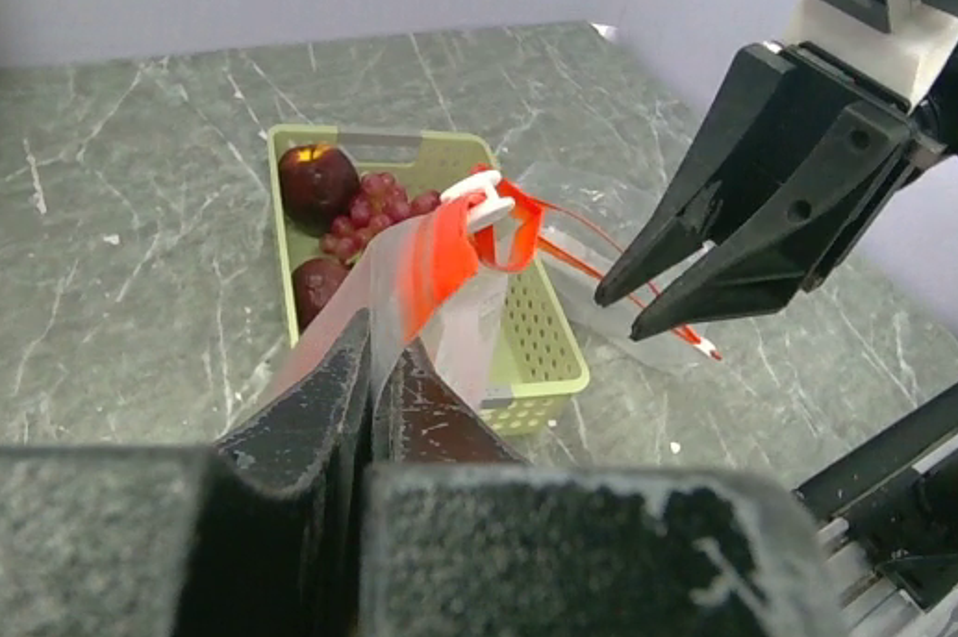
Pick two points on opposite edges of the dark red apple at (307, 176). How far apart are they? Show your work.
True size ~ 7.1 cm
Opposite edges: (283, 155), (343, 209)
Apparent size = sqrt((343 - 283)**2 + (209 - 155)**2) = 81 px
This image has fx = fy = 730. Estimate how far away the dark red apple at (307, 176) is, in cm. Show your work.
Distance from the camera = focal length * true size / apparent size = 730 * 7.1 / 81 = 64.0 cm
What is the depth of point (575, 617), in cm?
3.0
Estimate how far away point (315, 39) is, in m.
0.919
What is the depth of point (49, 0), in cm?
72.1
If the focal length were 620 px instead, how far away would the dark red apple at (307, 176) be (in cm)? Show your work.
Distance from the camera = focal length * true size / apparent size = 620 * 7.1 / 81 = 54.3 cm
